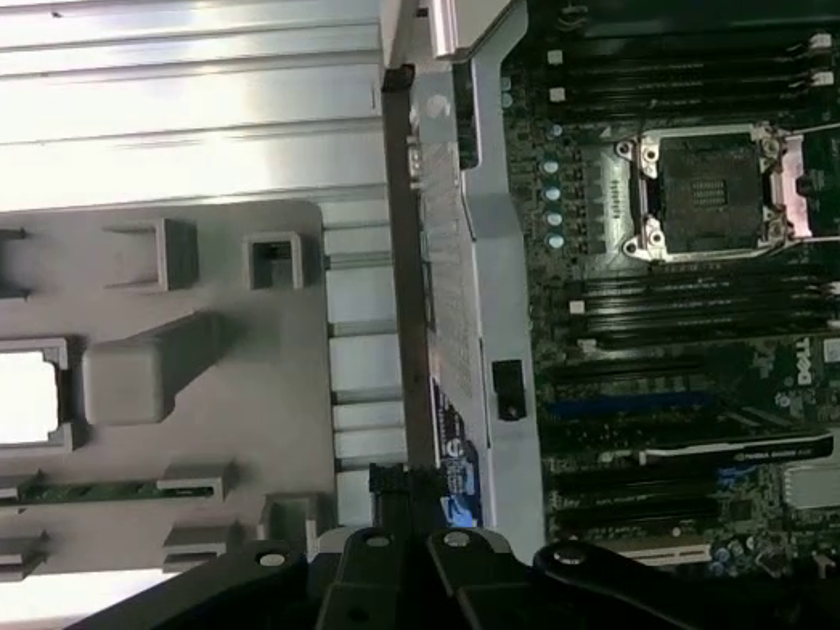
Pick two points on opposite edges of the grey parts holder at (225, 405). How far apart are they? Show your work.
Real size ≈ 20.8 cm
Edges: (121, 209), (141, 568)
Apparent size = √((141 - 121)² + (568 - 209)²) = 360 px
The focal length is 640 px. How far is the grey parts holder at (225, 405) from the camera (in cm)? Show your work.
Distance = focal length · real size / apparent size = 640 · 20.8 / 360 = 37.0 cm
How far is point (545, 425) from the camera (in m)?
0.34
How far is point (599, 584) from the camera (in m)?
0.10
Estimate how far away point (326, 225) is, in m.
0.37
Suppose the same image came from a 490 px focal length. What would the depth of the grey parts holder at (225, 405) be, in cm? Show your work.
Distance = focal length · real size / apparent size = 490 · 20.8 / 360 = 28.3 cm
